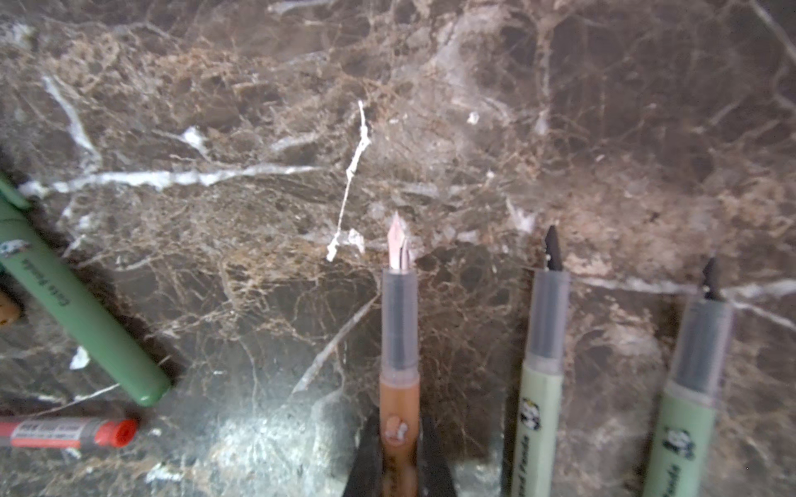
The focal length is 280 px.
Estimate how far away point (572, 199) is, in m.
0.099
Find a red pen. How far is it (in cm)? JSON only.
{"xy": [120, 432], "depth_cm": 9.9}
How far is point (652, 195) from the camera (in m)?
0.097
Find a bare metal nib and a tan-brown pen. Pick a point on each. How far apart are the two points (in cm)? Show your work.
Bare metal nib: pixel (396, 235), depth ≈ 9.8 cm
Tan-brown pen: pixel (399, 389), depth ≈ 7.8 cm
Offset across the image ≈ 4.1 cm
Depth offset = 9.8 - 7.8 = 2.0 cm
Distance = √(offset across the image² + depth offset²) = √(4.1² + 2.0²) = 4.6 cm
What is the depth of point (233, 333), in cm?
10.4
